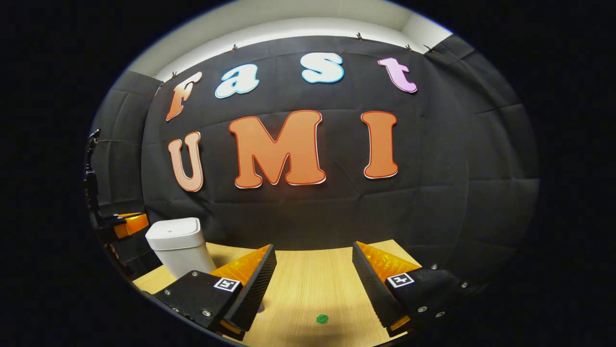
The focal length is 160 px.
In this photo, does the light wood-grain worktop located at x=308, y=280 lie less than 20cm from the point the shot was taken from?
no

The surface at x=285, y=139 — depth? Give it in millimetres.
468mm

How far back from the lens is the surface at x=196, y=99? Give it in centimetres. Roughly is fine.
44cm

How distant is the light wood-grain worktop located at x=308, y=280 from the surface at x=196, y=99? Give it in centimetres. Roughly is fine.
87cm

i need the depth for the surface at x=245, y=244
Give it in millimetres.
558mm

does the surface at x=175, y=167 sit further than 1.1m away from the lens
no

